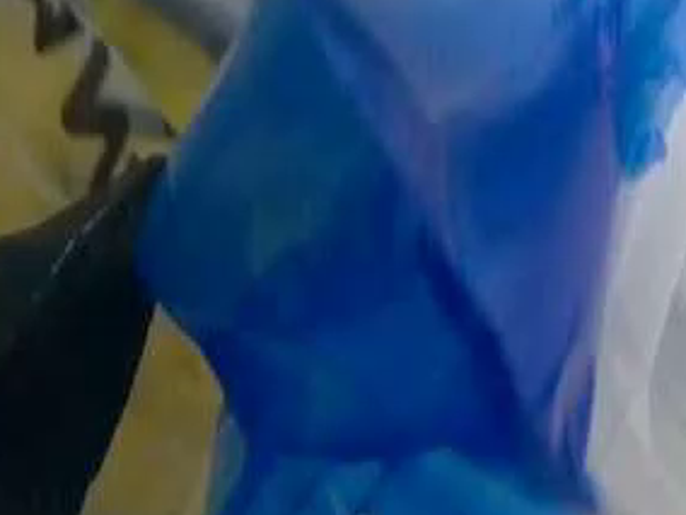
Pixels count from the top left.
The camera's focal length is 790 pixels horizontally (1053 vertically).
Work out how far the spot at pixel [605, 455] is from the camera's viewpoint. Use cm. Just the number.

18.2

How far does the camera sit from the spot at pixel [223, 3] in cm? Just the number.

18.8

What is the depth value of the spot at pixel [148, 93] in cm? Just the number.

19.1

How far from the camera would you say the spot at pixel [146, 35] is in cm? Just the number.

19.0

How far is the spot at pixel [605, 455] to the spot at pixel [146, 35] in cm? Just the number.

13.2

